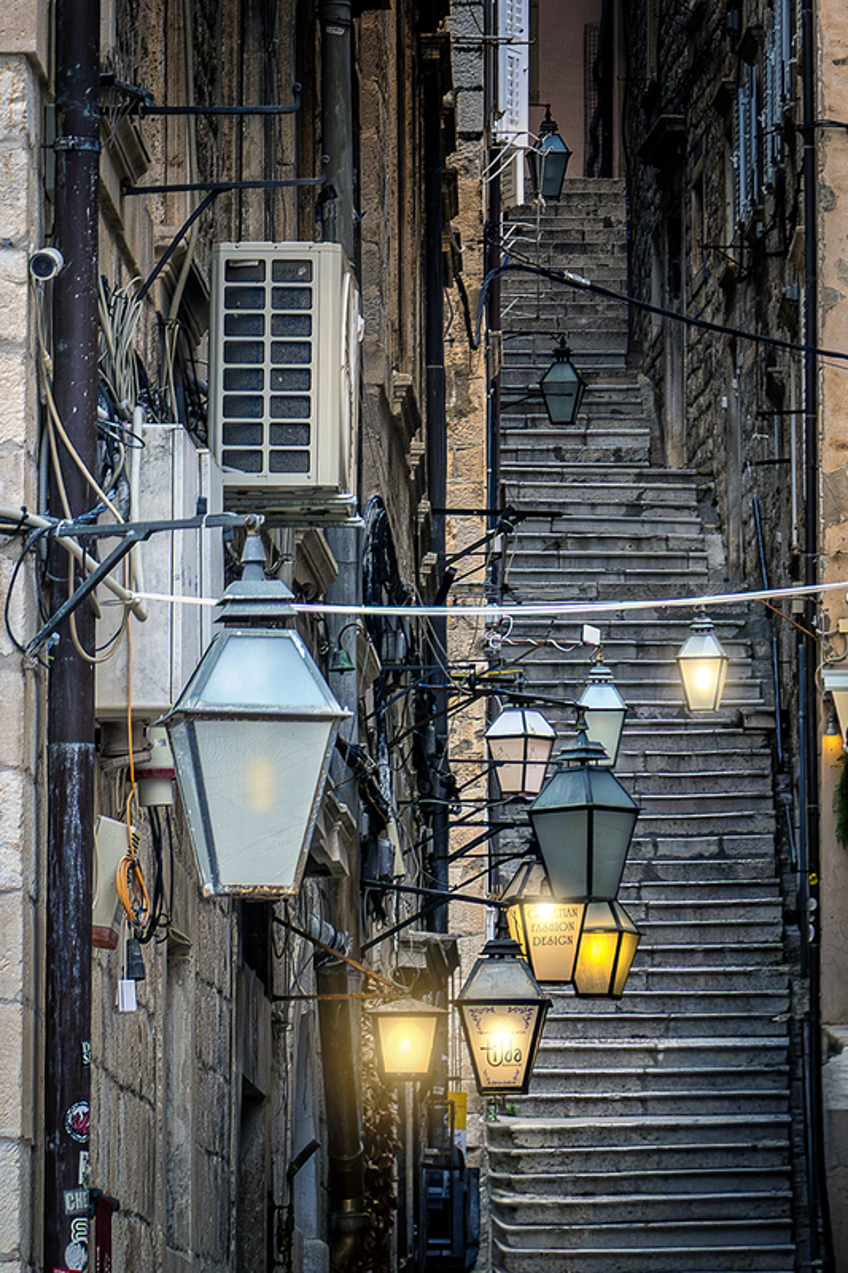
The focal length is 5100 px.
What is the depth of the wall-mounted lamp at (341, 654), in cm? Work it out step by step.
Edge pixels: (346, 623), (342, 674)
Actual size: about 17.9 cm
Size in the image = sqrt((346 - 342)^2 + (674 - 623)^2) = 51 px
Distance = focal length * actual size / size in the image = 5100 * 17.9 / 51 = 1790.0 cm
